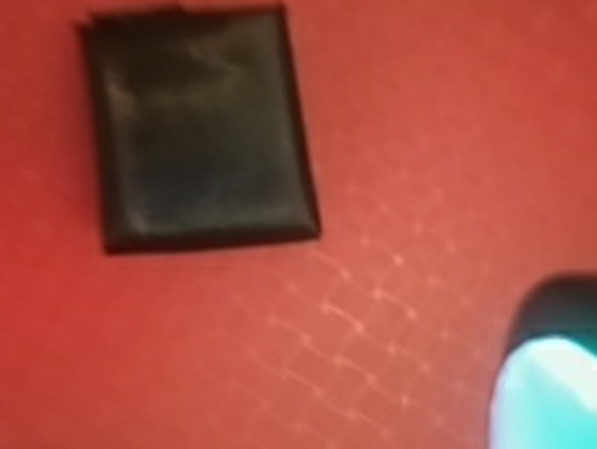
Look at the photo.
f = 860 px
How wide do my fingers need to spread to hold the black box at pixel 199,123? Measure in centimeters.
4.2 centimeters.
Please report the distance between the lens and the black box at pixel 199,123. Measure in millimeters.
174 millimeters.
